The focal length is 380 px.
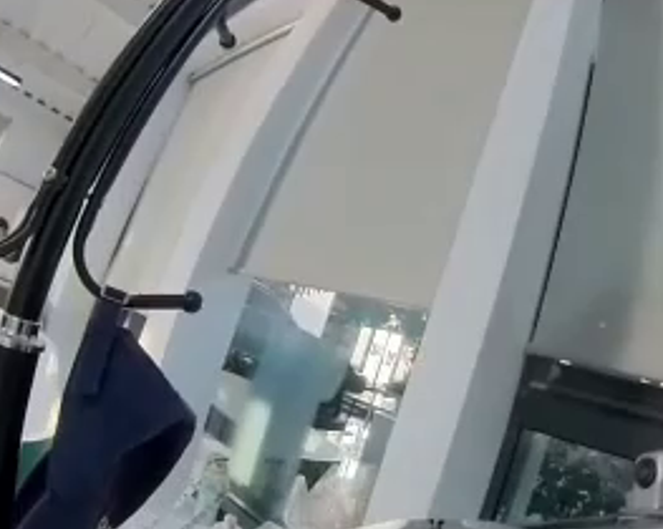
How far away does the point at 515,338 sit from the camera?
568mm

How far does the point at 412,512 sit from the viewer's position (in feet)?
1.410

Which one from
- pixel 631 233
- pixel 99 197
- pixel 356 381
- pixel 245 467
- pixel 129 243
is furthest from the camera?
pixel 129 243

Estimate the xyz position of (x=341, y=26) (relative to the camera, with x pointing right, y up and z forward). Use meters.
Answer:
(0.003, 0.925, 1.413)

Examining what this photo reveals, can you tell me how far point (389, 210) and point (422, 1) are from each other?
946 mm

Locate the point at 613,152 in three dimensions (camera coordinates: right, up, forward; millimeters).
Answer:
(567, 259, 650)

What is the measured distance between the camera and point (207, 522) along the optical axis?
0.994 meters

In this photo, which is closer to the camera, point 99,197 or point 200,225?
point 99,197

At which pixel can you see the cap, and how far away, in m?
(99,452), 0.276 m

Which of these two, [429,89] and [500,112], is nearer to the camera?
[500,112]

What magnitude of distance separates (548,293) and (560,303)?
0.105ft

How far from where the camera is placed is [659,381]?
0.446m

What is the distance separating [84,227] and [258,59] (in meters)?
2.204

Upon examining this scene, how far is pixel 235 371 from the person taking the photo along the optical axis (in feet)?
5.132

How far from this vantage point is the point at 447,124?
2.963 feet

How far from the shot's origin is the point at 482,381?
19.13 inches

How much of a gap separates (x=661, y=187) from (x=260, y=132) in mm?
1126

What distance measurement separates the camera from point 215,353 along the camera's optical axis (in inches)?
46.55
